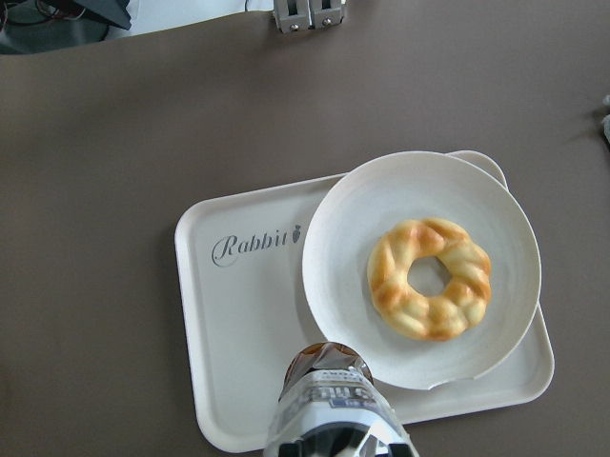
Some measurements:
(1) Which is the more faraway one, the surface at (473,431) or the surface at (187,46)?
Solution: surface at (187,46)
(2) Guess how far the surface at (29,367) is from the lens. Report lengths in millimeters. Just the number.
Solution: 410
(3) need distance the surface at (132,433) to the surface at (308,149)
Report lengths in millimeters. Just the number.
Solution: 306
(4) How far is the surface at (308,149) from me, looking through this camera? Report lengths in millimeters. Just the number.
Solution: 428
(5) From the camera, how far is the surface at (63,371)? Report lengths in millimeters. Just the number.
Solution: 407
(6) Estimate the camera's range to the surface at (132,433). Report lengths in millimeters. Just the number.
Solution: 393
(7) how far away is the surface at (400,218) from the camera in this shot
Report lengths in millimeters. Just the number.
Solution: 404
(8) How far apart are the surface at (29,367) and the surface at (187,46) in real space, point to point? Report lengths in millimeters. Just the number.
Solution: 350
